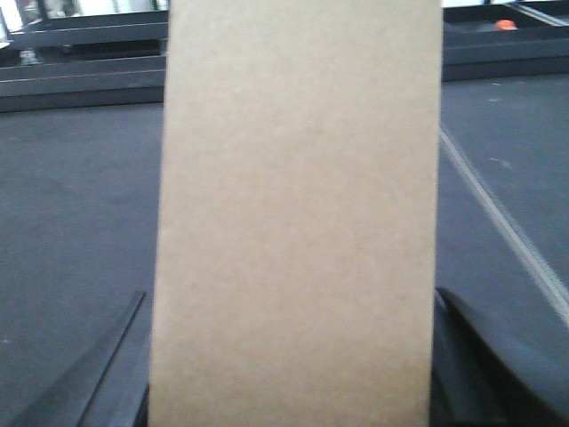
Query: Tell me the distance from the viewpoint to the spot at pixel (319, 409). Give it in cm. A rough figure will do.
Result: 8
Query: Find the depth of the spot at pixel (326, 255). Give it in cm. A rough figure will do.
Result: 8
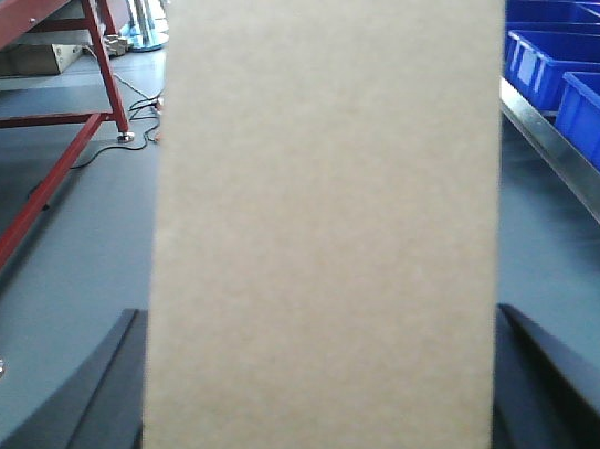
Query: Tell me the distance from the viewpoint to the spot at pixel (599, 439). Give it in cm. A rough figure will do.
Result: 7
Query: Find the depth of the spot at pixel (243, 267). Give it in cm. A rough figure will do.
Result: 8
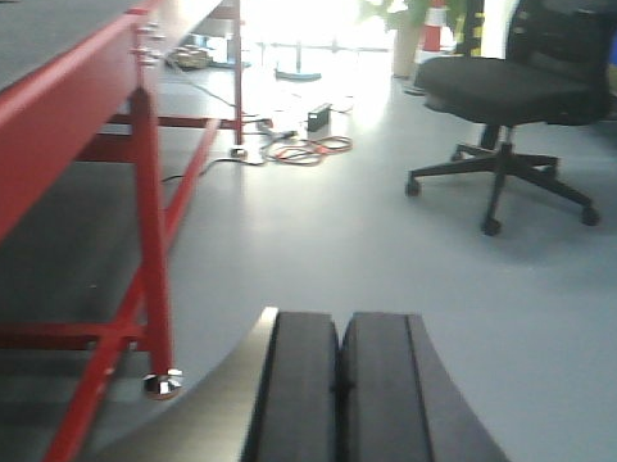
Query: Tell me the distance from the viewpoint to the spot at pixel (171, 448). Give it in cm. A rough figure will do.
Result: 8
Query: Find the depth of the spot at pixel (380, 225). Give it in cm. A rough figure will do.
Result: 202
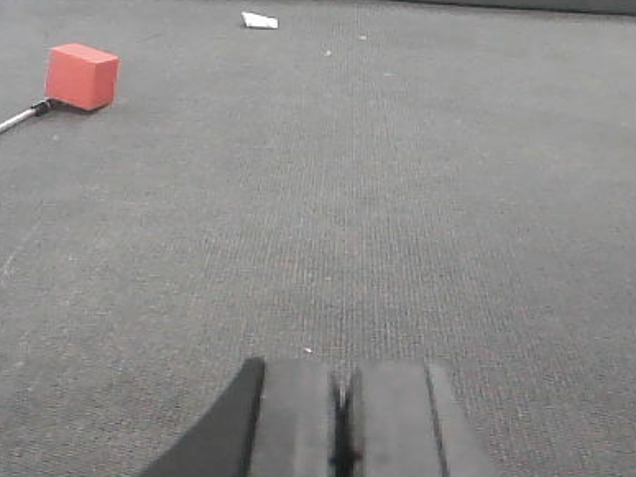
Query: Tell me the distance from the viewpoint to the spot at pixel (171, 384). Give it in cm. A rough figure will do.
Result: 31
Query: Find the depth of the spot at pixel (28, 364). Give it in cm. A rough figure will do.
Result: 32
